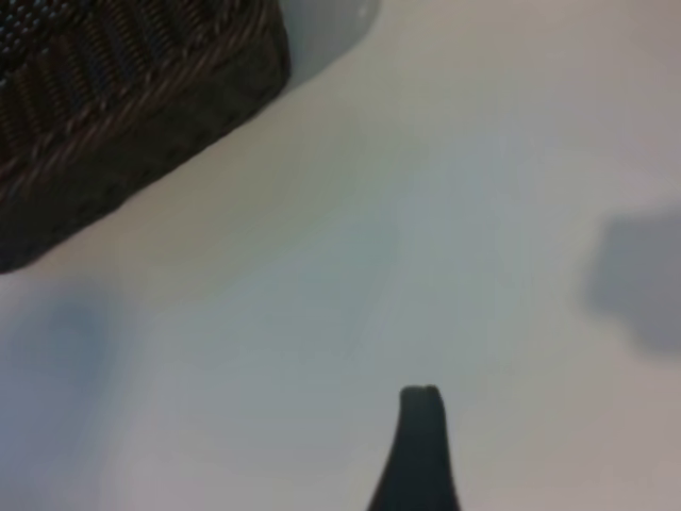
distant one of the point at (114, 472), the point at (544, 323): the point at (114, 472)
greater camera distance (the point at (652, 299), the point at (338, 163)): the point at (338, 163)
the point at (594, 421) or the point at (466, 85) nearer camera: the point at (594, 421)
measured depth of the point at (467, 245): 0.316 m
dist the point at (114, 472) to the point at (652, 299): 0.321 m
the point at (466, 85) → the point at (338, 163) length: 0.095 m
